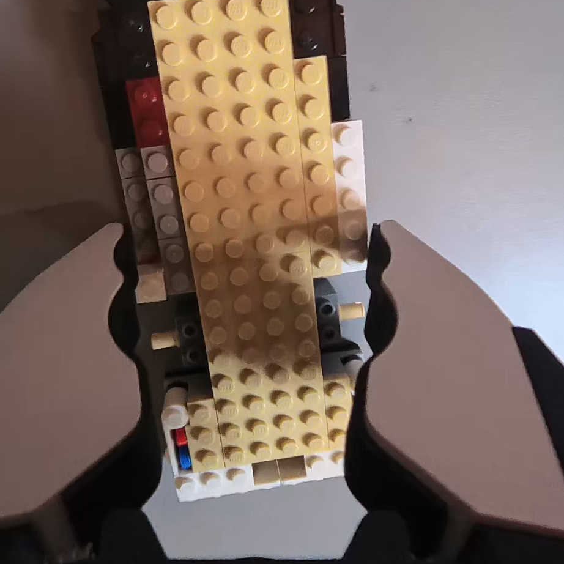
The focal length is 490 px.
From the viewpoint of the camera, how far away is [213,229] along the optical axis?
0.127 m

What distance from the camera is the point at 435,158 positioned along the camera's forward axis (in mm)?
150

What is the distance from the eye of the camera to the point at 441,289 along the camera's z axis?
102 mm

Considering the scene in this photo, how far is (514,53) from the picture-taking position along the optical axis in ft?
0.467

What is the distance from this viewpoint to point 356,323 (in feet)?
0.535

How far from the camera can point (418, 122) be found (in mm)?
145

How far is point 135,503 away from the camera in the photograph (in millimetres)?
76

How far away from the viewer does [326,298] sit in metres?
0.143
